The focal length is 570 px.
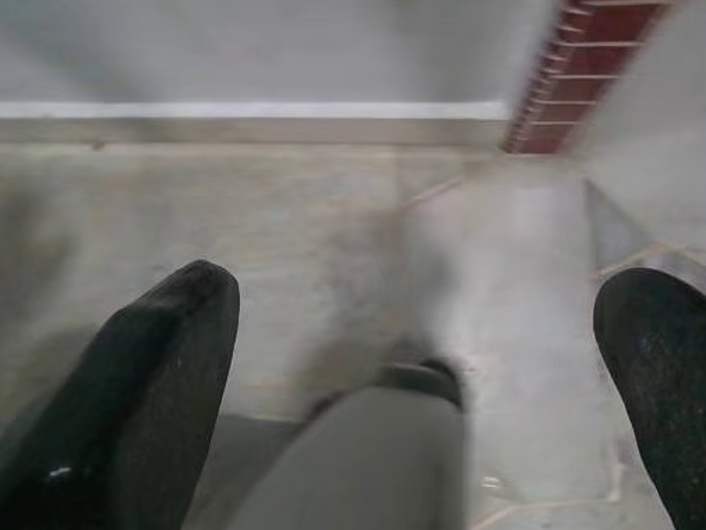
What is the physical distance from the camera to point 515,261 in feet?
2.107

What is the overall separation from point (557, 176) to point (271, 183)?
1.112 feet

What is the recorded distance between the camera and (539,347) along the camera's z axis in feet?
2.060

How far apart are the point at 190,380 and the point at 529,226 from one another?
613 millimetres

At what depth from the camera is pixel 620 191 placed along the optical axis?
63.5 cm

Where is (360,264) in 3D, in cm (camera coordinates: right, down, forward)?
(1.0, 0.0, 66.7)

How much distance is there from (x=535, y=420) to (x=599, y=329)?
1.843 feet

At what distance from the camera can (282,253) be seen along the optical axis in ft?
2.233

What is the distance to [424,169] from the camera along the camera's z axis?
26.30 inches

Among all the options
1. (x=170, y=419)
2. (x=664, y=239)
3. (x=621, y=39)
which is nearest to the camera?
(x=170, y=419)

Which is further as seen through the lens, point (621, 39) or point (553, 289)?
point (553, 289)

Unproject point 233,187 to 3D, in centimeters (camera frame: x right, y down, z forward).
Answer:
(-14.5, -9.4, 69.8)

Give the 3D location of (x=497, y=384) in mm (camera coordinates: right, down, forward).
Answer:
(162, 134, 628)

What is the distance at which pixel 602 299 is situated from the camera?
10.1 cm

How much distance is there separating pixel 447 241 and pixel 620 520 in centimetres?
35.4

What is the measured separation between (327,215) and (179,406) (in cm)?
60.9

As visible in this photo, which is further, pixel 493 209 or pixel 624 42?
pixel 493 209

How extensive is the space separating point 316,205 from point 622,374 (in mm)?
602

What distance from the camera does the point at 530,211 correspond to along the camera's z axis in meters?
0.646

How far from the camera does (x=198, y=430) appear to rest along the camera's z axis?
85 millimetres

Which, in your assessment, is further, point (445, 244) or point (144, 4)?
point (445, 244)

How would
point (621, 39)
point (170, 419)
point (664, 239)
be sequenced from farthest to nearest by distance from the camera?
point (664, 239), point (621, 39), point (170, 419)

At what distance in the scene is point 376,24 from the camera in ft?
1.404
